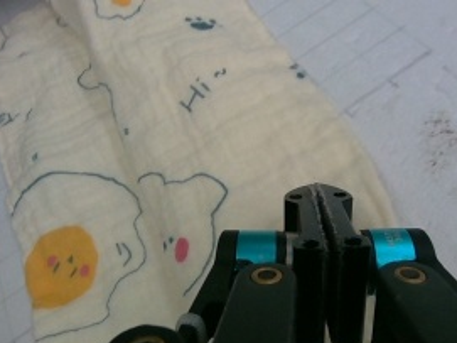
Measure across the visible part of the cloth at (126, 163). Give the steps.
Physical span ≈ 15.2 cm
Opposite edges: (14, 224), (299, 69)
Span in the image = √((299 − 14)² + (224 − 69)²) = 324 px
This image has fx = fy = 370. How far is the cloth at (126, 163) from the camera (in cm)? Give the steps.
Depth = focal length × physical span ÷ span in the image = 370 × 15.2 ÷ 324 = 17.4 cm
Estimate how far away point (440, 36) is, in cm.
16.3
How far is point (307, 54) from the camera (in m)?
0.175
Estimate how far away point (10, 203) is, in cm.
17.7
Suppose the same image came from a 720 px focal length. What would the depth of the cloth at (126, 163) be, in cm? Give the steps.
Depth = focal length × physical span ÷ span in the image = 720 × 15.2 ÷ 324 = 33.8 cm
